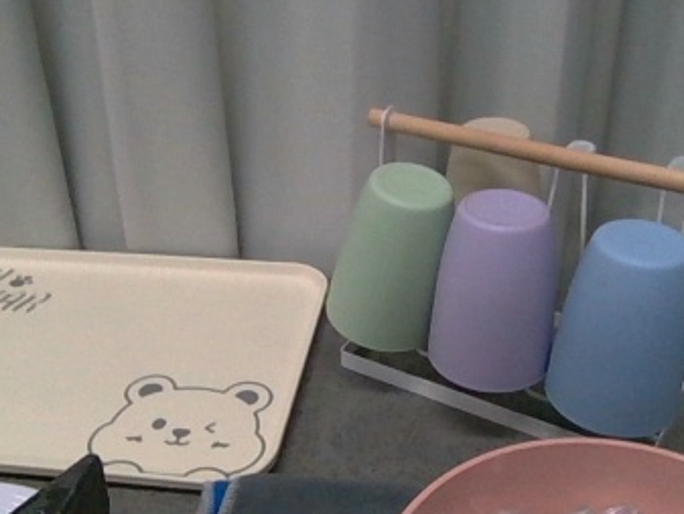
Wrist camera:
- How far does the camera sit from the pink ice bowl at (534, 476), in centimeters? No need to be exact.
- About 38 cm.
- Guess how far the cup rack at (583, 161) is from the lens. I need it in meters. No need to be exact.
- About 0.52 m.
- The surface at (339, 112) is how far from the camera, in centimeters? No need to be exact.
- About 64 cm.
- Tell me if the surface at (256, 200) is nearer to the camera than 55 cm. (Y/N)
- N.
